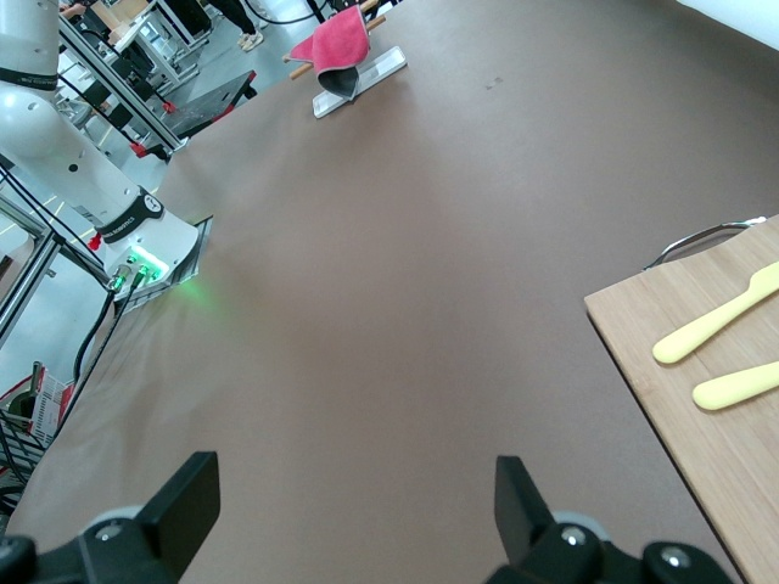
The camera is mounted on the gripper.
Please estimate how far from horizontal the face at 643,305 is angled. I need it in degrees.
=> about 1 degree
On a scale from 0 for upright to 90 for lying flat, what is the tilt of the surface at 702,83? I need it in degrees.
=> about 90 degrees
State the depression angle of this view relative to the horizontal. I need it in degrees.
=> about 42 degrees
